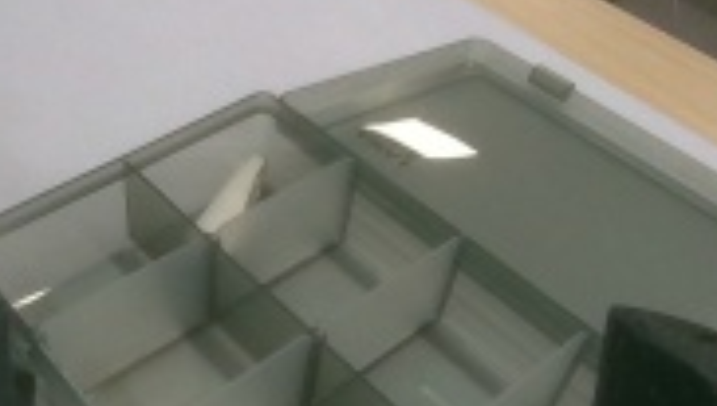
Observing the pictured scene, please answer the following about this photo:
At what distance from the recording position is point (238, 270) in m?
0.26

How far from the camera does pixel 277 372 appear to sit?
0.781 feet

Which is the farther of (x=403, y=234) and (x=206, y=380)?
(x=403, y=234)

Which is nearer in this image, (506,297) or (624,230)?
(506,297)

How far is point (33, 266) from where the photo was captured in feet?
0.91

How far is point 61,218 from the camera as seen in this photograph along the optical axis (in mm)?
276

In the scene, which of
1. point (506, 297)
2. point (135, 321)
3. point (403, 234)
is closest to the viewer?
point (135, 321)

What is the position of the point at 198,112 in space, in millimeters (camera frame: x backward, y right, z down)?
(-377, -71, -40)

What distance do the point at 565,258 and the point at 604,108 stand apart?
0.09 metres

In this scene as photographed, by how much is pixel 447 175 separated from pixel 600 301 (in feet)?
0.25

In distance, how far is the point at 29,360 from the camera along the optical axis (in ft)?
0.76

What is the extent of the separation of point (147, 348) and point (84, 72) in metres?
0.17

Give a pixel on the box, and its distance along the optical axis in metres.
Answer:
(317, 372), 0.252 metres

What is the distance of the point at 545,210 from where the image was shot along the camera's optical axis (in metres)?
0.35

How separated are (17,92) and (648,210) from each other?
26.9 centimetres

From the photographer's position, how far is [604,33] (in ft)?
1.65

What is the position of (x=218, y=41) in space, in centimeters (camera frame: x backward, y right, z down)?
(-41.8, -6.9, -7.7)

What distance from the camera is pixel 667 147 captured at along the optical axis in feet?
1.25
